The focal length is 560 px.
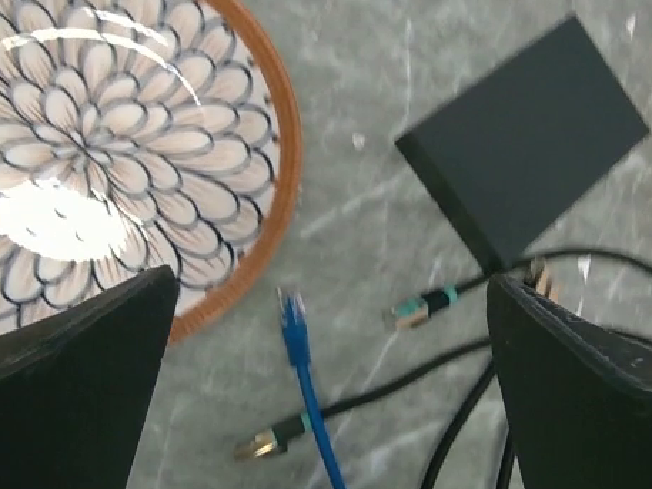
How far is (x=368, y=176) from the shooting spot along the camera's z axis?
0.328m

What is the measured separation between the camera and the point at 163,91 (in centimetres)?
28.8

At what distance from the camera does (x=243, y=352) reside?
29.5 centimetres

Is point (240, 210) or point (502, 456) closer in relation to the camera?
point (240, 210)

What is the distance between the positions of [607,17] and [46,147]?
1.282ft

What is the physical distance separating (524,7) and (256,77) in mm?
215

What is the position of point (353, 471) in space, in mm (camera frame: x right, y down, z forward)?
(15, 122, 305)

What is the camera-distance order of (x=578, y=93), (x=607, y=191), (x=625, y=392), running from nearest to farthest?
1. (x=625, y=392)
2. (x=578, y=93)
3. (x=607, y=191)

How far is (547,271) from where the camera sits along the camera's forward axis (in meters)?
0.349

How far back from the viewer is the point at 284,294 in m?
0.305

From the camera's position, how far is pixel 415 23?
350 millimetres

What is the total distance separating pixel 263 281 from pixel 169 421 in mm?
83

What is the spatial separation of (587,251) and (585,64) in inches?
4.90

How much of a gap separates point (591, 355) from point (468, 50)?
0.313 metres

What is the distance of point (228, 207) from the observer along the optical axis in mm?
284

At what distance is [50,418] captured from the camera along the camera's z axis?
93 millimetres

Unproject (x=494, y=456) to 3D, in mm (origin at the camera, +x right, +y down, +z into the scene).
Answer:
(100, 126, 331)

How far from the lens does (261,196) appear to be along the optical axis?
0.920ft

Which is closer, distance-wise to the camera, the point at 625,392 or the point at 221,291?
the point at 625,392

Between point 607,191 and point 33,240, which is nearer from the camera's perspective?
point 33,240

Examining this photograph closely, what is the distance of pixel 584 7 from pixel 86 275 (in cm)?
38.1

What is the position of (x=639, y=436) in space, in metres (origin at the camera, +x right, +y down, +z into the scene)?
(0.039, 0.024, 0.069)

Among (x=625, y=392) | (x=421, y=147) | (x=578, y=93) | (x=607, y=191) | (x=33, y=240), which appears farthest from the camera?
(x=607, y=191)
